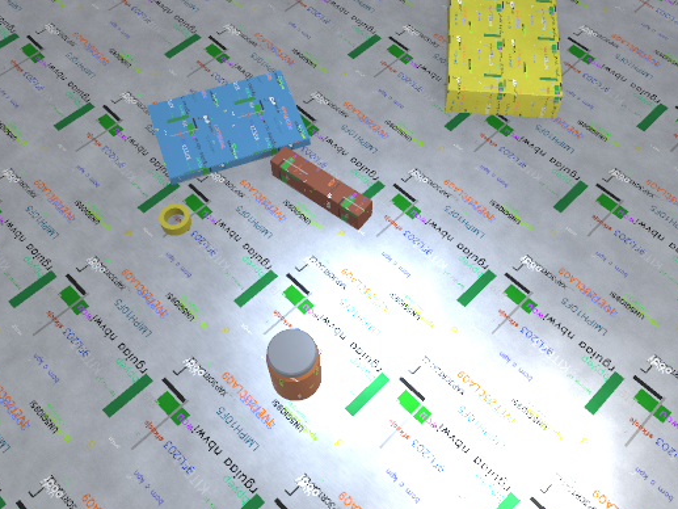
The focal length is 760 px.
- closer: the book @ <227, 126> or the jar @ <294, 365>: The jar.
- estimated depth of the box @ <321, 188>: 1.2 m.
- distance camera to the surface at <450, 37>: 1.3 m.
- sensor-to-surface at <286, 102> distance: 1.3 m.
